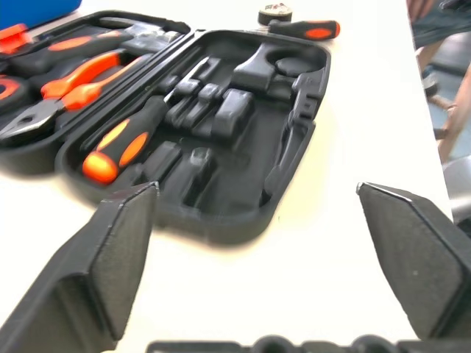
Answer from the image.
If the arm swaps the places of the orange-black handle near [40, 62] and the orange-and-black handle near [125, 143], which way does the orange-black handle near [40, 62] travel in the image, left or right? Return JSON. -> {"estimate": "right"}
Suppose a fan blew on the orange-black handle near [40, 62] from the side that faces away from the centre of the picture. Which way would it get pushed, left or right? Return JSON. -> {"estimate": "right"}
